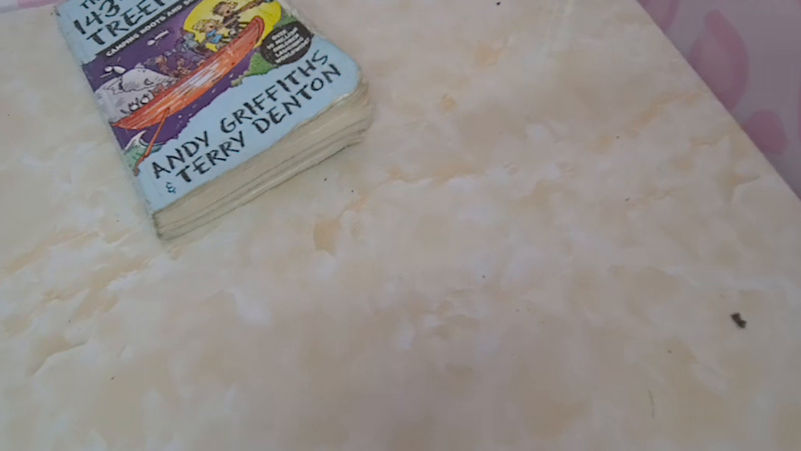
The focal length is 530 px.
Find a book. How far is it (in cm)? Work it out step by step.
Location: (226, 93)
Endpoints: (107, 121), (300, 16)
Apparent size = sqrt((300 - 107)**2 + (121 - 16)**2) = 220 px
True size ~ 12.3 cm
Depth = focal length * true size / apparent size = 530 * 12.3 / 220 = 29.6 cm
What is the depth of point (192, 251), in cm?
27.1
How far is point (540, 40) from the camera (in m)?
0.342
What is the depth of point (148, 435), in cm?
22.4
